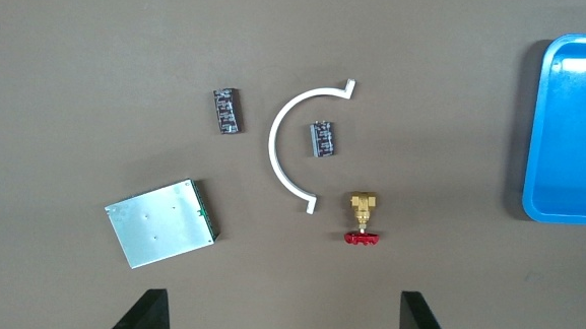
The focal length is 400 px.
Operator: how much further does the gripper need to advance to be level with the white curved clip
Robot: Roughly 39 cm
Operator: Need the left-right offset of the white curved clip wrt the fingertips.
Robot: 5 cm to the right
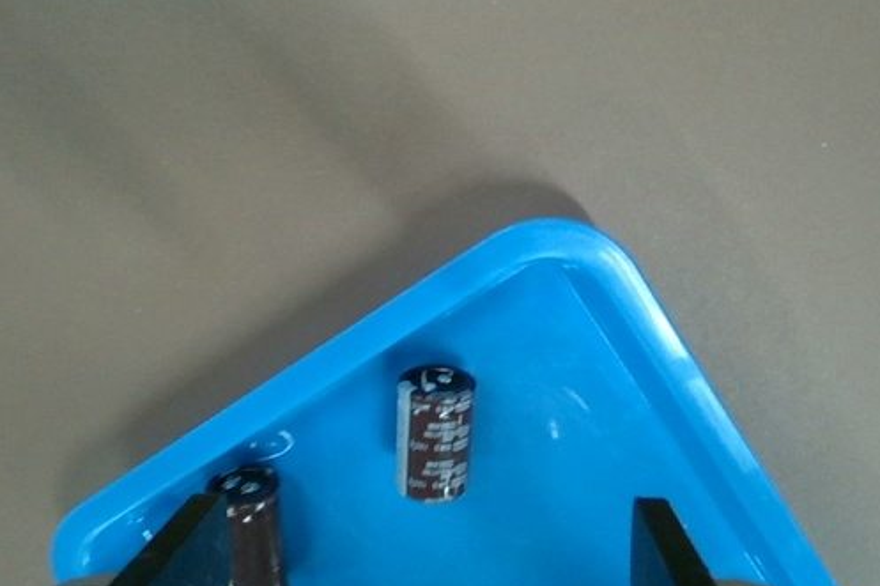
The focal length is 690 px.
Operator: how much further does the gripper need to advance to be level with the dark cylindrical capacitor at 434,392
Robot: Roughly 9 cm
